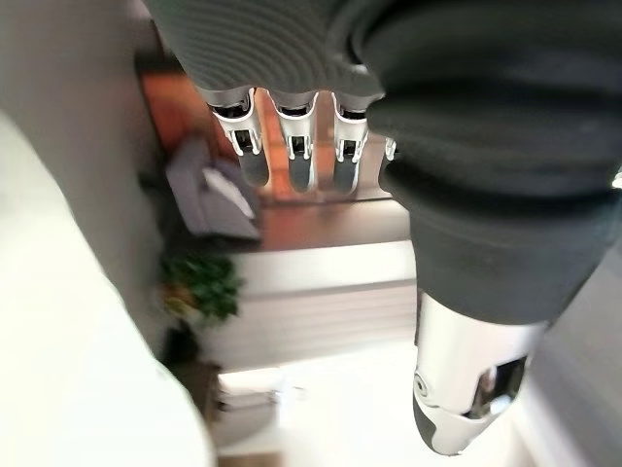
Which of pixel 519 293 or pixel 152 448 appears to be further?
pixel 152 448

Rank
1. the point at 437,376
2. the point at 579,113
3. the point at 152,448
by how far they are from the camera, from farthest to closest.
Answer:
the point at 152,448
the point at 437,376
the point at 579,113

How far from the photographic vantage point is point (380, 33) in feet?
0.17

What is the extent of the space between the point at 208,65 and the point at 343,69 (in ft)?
0.11

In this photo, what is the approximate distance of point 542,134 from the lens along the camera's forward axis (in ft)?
0.15

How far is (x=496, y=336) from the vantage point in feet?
0.25

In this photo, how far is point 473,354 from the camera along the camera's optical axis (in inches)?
3.24

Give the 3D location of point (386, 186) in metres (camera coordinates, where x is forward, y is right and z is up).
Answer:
(0.073, 0.016, 0.015)

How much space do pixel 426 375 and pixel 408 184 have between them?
6.3 centimetres

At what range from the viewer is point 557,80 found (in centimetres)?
4.2

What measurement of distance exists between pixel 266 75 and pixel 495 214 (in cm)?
5.8

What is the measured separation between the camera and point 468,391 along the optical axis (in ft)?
0.29

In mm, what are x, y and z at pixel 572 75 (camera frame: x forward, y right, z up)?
(42, 35, 24)

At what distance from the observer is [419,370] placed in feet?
0.33

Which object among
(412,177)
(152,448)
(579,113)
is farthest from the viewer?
(152,448)

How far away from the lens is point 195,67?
0.244 feet

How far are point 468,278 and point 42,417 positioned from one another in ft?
2.34

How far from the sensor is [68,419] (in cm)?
56.5

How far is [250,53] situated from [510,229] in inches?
2.51

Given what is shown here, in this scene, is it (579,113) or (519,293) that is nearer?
(579,113)

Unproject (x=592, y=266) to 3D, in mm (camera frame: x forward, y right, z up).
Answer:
(64, 58, -3)

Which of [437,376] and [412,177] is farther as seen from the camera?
[437,376]
